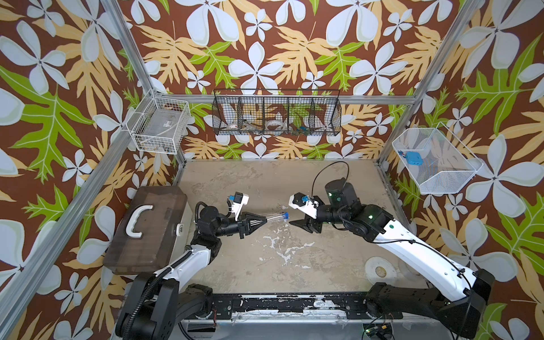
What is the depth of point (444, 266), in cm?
42.3
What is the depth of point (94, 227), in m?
0.65
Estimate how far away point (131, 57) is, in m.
0.80
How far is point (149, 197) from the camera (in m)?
0.87
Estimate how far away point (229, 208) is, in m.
0.70
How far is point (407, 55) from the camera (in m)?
0.82
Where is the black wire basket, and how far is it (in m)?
(239, 112), 0.988 m
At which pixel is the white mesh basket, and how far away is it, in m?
(439, 163), 0.823 m
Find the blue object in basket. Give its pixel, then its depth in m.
(413, 158), 0.871 m
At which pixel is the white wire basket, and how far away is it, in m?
(159, 125), 0.872 m
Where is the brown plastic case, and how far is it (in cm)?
(144, 234), 72.2 cm
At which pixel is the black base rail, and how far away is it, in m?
(232, 306), 0.758 m
